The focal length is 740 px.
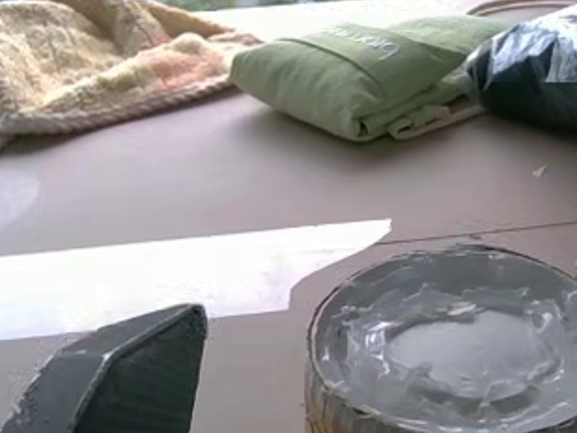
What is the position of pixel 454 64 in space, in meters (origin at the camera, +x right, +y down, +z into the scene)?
(0.095, -0.086, 0.413)

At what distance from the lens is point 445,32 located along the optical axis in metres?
0.439

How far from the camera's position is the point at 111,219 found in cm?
36.9

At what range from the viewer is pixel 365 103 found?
386 mm

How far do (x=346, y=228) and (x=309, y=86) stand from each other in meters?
0.118

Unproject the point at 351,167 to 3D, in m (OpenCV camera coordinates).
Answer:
(0.035, -0.026, 0.393)

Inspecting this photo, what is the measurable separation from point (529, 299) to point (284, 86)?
328mm

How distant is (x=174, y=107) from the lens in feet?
1.695

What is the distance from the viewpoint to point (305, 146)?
0.426 m

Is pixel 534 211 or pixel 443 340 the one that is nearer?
pixel 443 340

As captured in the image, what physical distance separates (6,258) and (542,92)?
274 mm

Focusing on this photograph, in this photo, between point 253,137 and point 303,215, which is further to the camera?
point 253,137

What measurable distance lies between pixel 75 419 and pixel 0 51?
460mm

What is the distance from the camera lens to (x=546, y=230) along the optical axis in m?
0.307

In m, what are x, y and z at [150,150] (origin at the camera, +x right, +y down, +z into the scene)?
(-0.079, -0.038, 0.451)

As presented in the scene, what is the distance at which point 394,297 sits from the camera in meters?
0.130

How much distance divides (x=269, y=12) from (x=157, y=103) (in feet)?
0.610

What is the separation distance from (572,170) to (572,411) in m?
0.280

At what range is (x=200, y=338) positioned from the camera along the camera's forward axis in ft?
0.332

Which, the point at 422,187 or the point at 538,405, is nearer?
the point at 538,405

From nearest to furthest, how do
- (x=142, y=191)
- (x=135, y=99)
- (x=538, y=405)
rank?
(x=538, y=405)
(x=142, y=191)
(x=135, y=99)

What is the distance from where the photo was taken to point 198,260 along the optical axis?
32.1 cm

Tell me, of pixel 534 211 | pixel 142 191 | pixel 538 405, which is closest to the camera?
pixel 538 405
